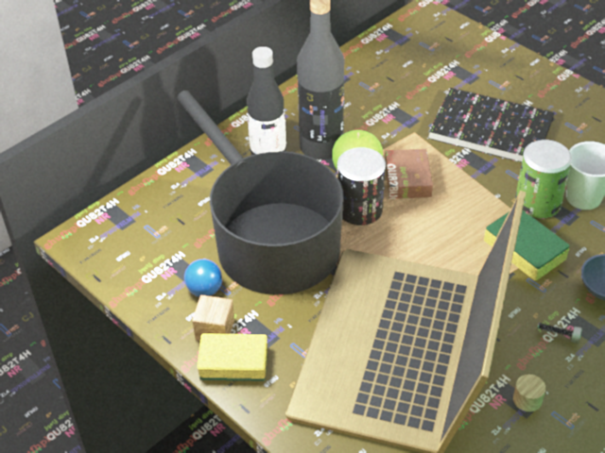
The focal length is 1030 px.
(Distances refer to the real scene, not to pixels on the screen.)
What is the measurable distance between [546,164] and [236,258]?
19.60 inches

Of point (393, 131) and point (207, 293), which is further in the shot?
point (393, 131)

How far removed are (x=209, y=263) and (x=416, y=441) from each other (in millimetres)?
406

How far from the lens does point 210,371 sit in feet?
4.702

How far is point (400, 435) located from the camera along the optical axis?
1.369 metres

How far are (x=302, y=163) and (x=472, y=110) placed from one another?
37.8cm

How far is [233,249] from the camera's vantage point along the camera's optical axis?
59.37 inches

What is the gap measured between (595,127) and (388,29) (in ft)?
1.496

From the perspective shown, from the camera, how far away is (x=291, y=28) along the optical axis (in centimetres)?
191.7

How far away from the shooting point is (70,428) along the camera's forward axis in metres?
2.394

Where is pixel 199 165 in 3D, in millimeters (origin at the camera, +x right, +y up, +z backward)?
(-175, 104, -1753)

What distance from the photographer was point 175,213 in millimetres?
1676

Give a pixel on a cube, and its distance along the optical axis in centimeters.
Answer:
(213, 316), 146.8 centimeters

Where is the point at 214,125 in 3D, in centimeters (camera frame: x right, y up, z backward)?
(-14.0, 16.1, -162.9)

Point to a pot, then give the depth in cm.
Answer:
[272, 215], 166.2 cm

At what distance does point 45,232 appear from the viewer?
172.5 centimetres

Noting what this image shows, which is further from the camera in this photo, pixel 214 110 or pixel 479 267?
pixel 214 110

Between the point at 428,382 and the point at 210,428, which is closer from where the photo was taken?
the point at 428,382

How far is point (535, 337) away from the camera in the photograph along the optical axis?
58.68 inches
